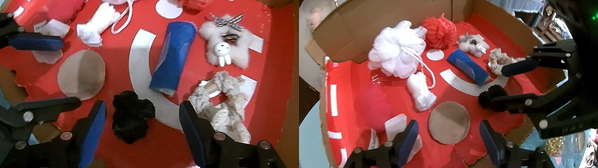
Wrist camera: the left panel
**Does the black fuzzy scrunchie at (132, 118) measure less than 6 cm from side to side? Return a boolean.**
True

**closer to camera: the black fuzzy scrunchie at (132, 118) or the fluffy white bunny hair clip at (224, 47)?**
The black fuzzy scrunchie

